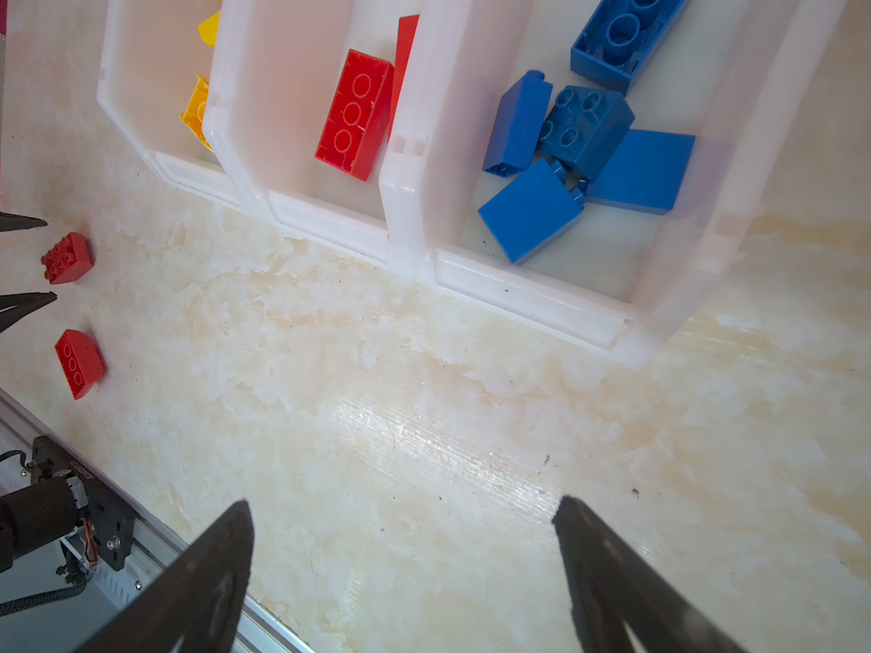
Does a 8 centimeters opening suffice to grasp the blue brick @ <586, 125> across its width? Reply YES or NO.
=> YES
What distance separates the blue lego @ <525, 103> from the camera in centimeters?
=> ~17.8 centimeters
